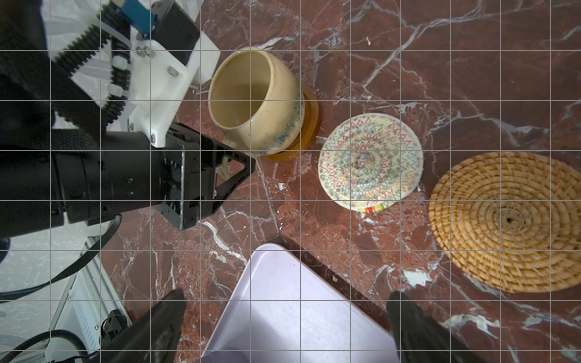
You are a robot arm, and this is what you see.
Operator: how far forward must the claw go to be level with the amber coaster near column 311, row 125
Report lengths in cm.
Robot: Roughly 20 cm
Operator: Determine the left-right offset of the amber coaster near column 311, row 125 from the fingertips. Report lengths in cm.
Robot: Right 4 cm
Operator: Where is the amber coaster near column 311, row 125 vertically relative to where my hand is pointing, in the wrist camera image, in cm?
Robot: Up 3 cm
